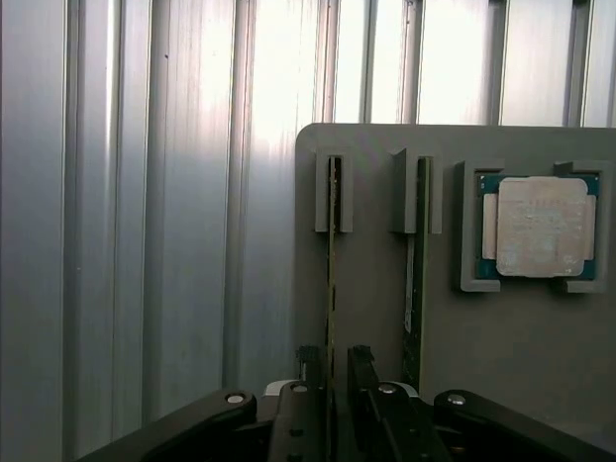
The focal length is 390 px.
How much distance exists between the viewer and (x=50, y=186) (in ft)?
0.609

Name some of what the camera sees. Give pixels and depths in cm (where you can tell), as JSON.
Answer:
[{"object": "flat grey plastic holder plate", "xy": [515, 360], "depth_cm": 18.1}, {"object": "square silver processor chip", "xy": [540, 227], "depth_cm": 16.6}, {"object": "ram", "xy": [332, 281]}]

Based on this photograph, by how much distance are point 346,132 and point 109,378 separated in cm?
16.5

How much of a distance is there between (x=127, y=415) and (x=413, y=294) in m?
0.151

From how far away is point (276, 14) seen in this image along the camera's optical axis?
0.606ft

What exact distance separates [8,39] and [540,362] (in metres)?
0.294

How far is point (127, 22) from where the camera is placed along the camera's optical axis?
0.184m

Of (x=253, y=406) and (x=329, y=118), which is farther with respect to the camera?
(x=329, y=118)

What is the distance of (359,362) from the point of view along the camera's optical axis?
5.01 inches

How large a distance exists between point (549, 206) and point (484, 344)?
6.9cm

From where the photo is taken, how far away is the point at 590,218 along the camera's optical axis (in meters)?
0.168

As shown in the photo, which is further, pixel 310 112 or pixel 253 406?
pixel 310 112

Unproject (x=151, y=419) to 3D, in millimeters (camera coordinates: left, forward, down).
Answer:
(78, 190, 94)

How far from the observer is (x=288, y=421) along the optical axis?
0.286 ft

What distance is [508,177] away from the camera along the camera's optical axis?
16.6 centimetres

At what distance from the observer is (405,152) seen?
0.159 meters

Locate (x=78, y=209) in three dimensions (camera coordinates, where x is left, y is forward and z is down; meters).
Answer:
(0.111, 0.186, -0.011)

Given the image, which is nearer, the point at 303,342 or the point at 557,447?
the point at 557,447
